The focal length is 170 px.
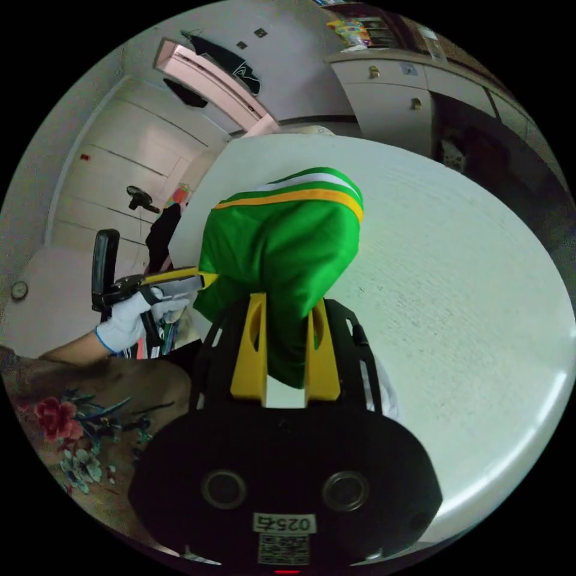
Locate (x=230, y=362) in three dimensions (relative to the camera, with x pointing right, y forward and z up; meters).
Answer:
(-0.027, 0.069, -0.031)

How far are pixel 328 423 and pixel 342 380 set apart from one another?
0.072ft

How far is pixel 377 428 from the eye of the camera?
0.04m

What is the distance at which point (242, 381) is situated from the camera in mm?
62

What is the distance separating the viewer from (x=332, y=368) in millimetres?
68

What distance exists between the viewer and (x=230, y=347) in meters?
0.08

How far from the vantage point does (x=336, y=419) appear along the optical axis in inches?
1.76

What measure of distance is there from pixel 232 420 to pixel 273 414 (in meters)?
0.01

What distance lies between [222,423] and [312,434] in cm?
2.9

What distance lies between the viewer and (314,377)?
0.212ft

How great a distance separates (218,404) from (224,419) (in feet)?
0.04

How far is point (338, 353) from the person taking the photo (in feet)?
0.24

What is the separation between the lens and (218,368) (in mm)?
66

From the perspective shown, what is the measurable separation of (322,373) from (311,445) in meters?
0.03

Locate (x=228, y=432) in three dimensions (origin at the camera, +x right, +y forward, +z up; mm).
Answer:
(-19, 40, -44)

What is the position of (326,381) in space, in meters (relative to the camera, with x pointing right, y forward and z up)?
(0.015, 0.063, -0.036)

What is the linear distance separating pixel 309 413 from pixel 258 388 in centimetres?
2.3

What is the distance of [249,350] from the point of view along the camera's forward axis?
75 millimetres
